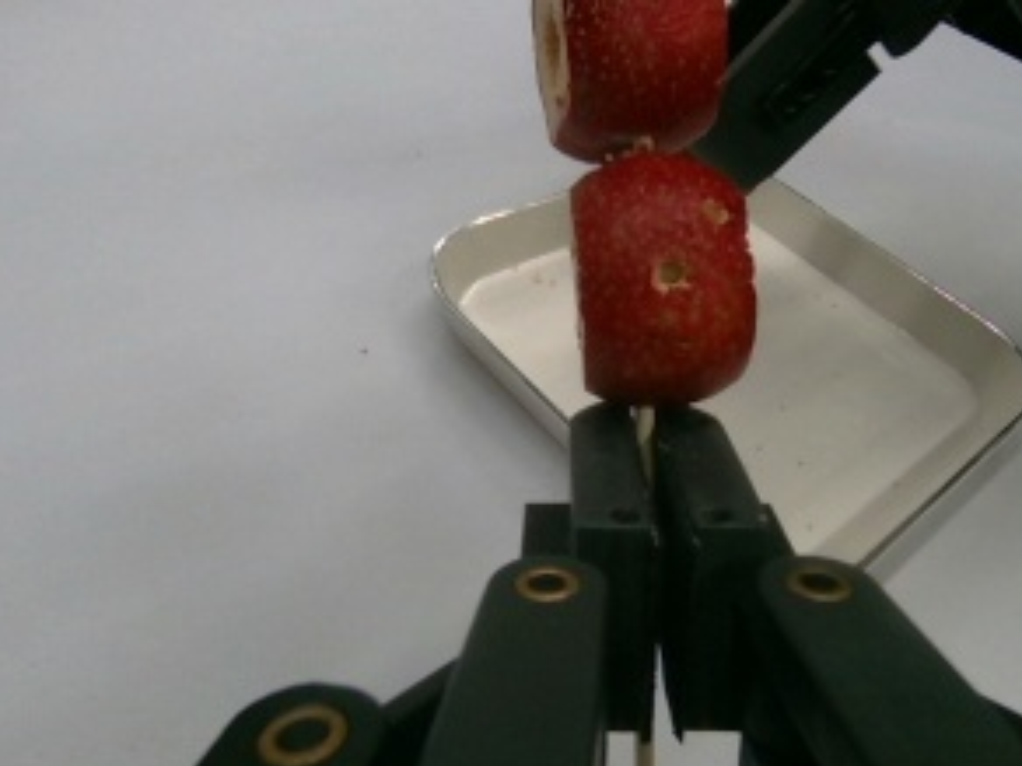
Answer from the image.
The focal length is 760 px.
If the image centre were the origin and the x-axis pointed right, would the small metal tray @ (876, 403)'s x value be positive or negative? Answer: Positive.
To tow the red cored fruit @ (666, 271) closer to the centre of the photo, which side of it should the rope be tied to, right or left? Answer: Left.
